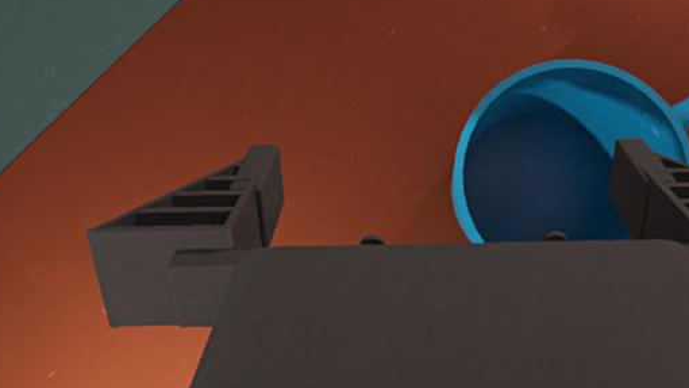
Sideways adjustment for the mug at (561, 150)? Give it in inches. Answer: right by 3 in
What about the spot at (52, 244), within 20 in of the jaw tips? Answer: yes
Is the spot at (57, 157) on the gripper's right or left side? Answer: left
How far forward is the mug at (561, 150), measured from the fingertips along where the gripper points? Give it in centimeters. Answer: 16 cm
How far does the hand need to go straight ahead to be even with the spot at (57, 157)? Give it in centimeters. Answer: 18 cm
